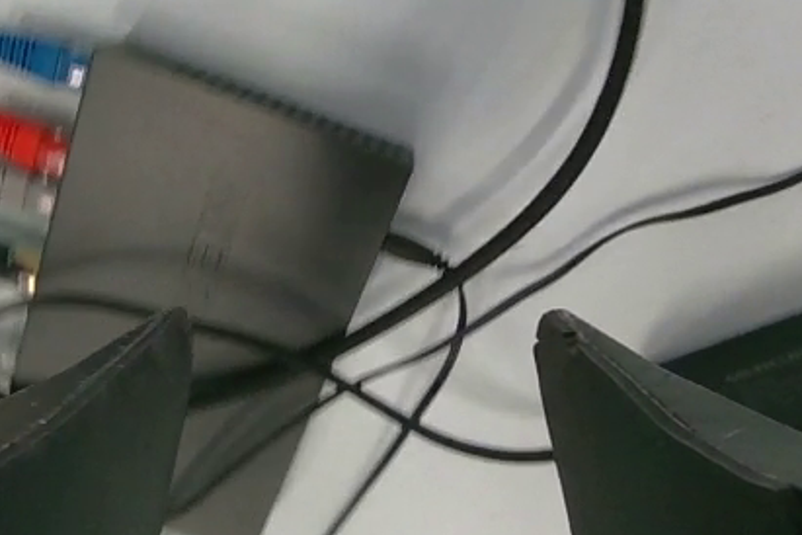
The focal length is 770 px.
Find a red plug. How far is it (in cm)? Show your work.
Position in the image: (32, 145)
Opposite edges: (13, 164), (26, 120)
Size in pixels = √((26 - 13)² + (164 - 120)²) = 46 px
Real size ≈ 1.5 cm
Depth = focal length · real size / size in pixels = 770 · 1.5 / 46 = 25.1 cm
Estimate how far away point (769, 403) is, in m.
0.23
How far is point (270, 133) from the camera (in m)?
0.23
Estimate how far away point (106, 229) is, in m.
0.24
